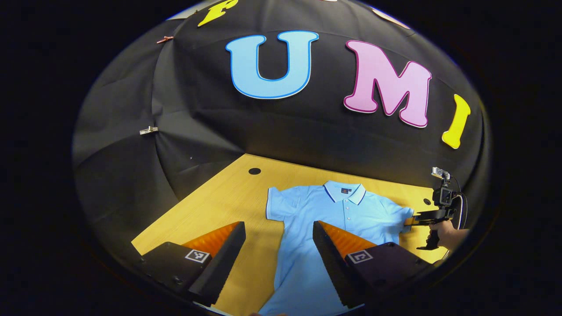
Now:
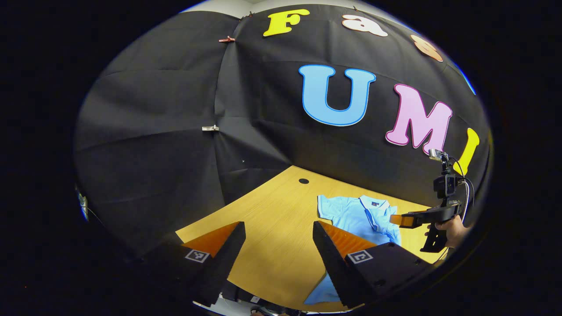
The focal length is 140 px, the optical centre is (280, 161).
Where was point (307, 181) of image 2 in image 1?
[259, 171]
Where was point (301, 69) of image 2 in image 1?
[228, 45]
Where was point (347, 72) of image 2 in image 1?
[281, 35]
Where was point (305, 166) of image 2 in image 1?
[259, 152]
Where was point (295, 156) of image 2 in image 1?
[245, 143]
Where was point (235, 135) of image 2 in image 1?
[176, 132]
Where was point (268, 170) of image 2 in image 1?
[219, 163]
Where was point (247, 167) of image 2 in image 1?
[197, 164]
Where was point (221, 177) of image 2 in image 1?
[173, 180]
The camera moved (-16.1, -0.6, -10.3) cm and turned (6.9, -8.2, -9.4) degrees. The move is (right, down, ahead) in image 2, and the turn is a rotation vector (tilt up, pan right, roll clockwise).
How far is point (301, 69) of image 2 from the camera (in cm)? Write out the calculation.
Same point in image 1: (228, 45)
Lens distortion: too large to triangulate
Estimated depth ≈ 52.3 cm
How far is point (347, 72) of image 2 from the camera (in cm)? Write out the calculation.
Same point in image 1: (281, 35)
Lens distortion: too large to triangulate
Estimated depth ≈ 43.2 cm
